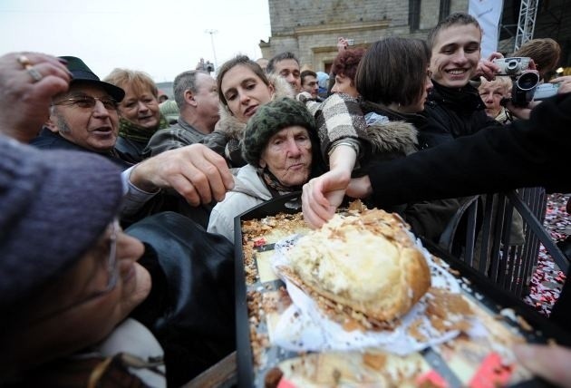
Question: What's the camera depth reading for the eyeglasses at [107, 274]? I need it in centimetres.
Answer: It's 34.2 centimeters away.

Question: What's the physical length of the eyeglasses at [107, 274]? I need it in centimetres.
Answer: Best guess, 14.2 centimeters.

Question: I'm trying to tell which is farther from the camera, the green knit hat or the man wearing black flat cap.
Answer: My answer is the man wearing black flat cap.

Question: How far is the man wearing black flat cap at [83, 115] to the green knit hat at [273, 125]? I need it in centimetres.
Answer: Roughly 53.3 centimeters.

